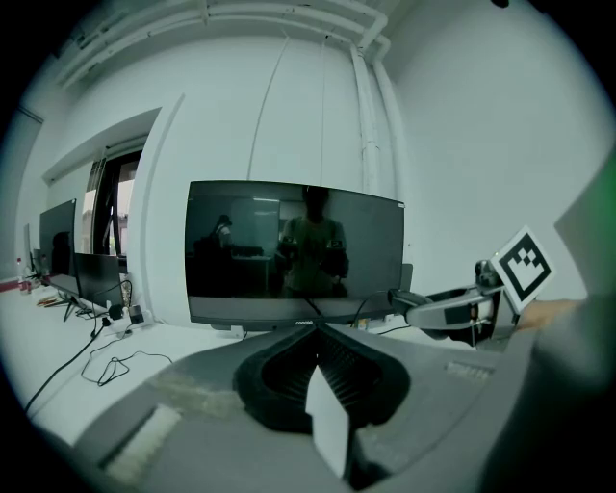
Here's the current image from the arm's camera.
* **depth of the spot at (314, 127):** 56.6 cm.
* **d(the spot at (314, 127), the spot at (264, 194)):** 52.2 cm.
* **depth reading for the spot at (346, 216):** 36.3 cm.
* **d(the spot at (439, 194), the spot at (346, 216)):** 66.4 cm.
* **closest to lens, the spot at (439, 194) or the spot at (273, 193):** The spot at (273, 193).
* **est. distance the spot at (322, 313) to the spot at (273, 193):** 32.7 cm.
